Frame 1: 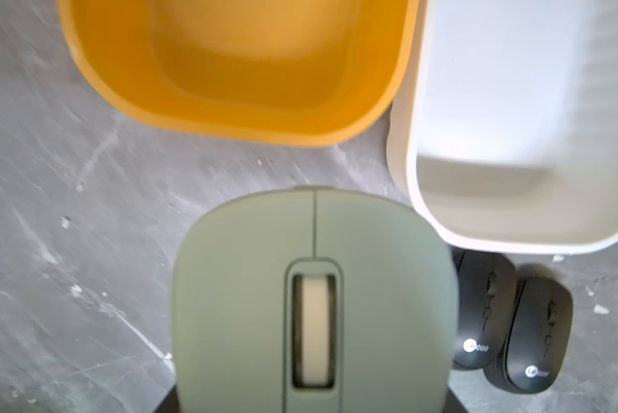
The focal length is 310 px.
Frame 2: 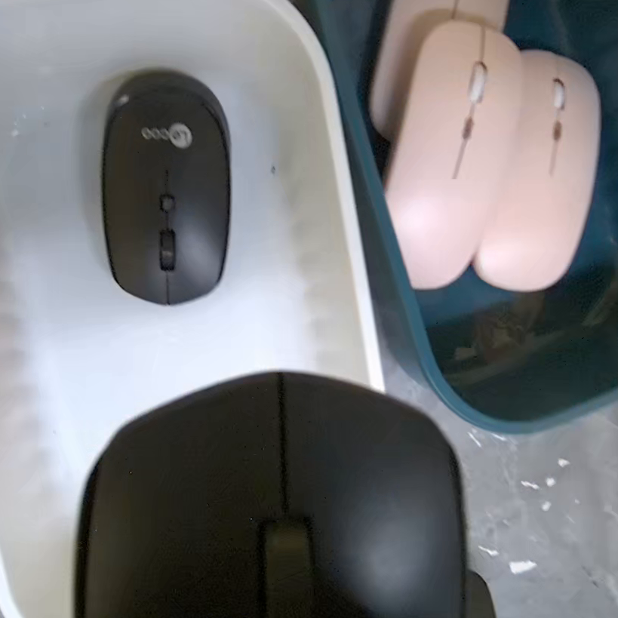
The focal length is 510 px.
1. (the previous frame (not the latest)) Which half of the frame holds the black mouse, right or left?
Right
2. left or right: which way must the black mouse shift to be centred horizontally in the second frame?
Right
